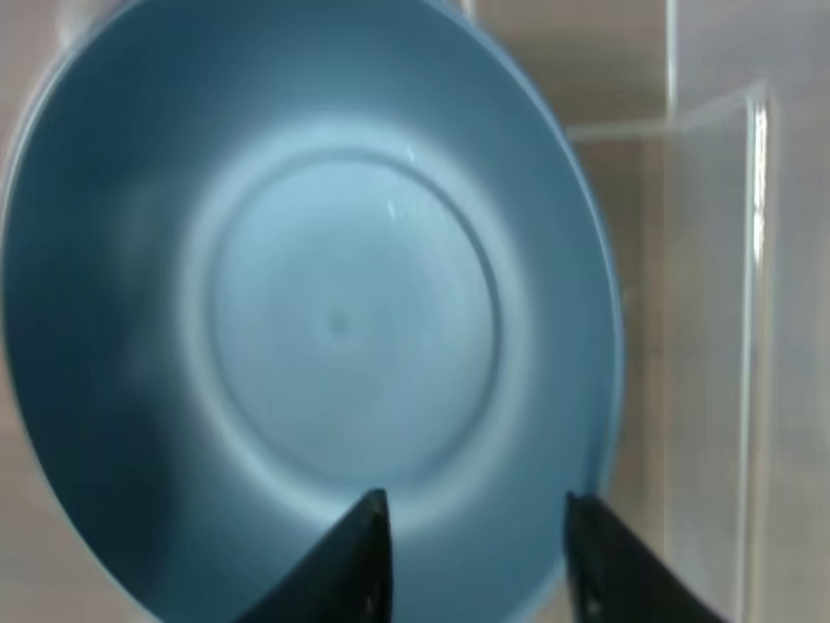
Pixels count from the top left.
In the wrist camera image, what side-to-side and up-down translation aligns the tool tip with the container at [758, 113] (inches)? 3.5 inches to the right; 2.1 inches up
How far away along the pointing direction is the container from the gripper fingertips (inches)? 5.1 inches
